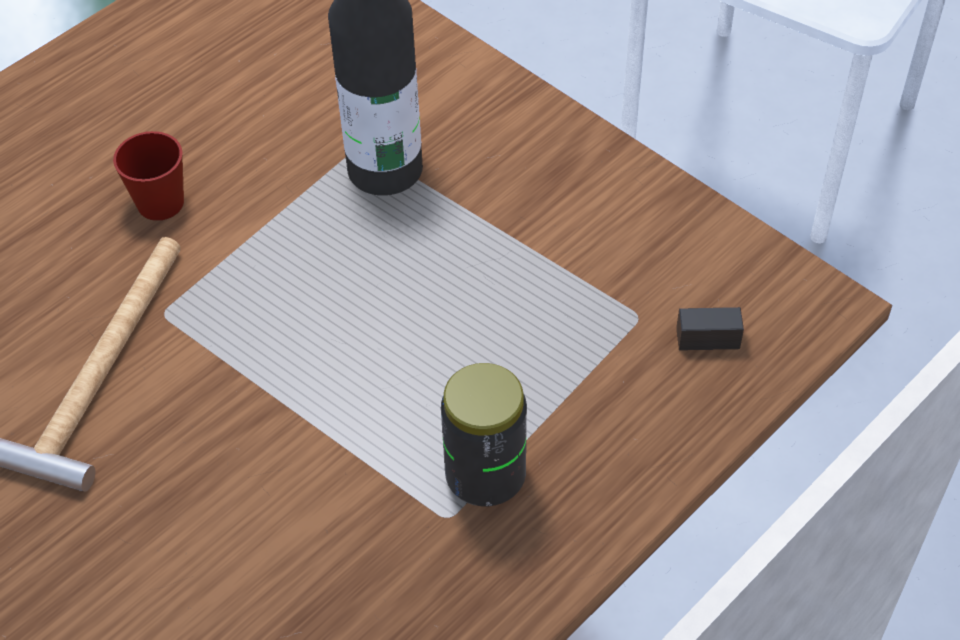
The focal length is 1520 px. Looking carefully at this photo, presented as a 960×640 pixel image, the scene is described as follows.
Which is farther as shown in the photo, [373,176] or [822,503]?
[373,176]

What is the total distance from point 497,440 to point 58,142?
2.401 ft

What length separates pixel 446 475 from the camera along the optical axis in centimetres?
149.1

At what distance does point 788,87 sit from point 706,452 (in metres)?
1.49

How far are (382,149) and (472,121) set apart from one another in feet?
0.56

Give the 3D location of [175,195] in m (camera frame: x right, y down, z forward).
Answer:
(-0.341, -0.139, 1.703)

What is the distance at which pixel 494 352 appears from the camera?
1.60 m

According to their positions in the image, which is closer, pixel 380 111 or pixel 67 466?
pixel 67 466

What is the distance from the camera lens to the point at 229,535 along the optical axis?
4.843ft

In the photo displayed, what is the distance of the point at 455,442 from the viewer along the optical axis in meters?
1.41

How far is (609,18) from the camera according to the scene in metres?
2.98

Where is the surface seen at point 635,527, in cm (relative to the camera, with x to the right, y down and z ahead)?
(15.1, 20.1, 147.4)

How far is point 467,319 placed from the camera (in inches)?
64.23

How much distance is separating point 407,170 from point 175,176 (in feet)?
0.85

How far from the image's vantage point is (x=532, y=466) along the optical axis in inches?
59.76

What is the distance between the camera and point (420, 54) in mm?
1885

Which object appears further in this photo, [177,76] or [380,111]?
[177,76]
